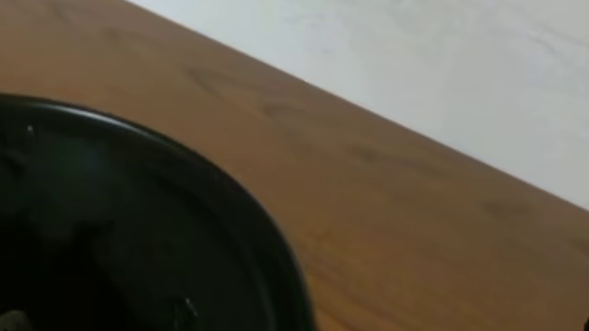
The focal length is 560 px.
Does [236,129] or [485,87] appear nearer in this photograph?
[236,129]

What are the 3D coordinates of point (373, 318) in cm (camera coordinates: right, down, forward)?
(5.0, 9.7, 36.3)

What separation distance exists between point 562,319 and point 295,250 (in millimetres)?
204

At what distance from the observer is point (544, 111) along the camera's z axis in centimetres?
55.8

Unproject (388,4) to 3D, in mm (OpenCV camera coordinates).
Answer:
(99, -169, 580)

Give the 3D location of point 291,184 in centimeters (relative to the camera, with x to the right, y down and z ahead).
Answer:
(-0.2, 1.5, 46.5)

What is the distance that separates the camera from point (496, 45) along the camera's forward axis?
0.553m

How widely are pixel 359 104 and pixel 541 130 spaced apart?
193mm

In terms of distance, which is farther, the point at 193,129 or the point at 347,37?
the point at 347,37

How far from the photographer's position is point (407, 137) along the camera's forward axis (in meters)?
0.600

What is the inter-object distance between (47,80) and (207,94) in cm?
14.6

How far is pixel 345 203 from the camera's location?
0.464 meters

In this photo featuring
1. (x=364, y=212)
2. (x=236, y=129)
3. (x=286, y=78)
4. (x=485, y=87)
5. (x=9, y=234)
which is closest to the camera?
(x=9, y=234)

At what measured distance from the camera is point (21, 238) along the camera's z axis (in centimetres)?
33.0

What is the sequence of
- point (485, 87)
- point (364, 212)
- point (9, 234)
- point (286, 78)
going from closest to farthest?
point (9, 234) < point (364, 212) < point (485, 87) < point (286, 78)

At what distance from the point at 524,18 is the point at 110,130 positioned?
1.294 feet

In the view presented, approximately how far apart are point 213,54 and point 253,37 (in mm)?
53

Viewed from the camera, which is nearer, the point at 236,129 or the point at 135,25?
the point at 236,129

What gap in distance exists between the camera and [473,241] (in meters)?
0.470

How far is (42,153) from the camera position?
394 mm

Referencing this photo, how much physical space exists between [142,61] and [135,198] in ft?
0.773

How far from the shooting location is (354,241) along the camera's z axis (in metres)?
0.425

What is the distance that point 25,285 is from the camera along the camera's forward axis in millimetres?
305
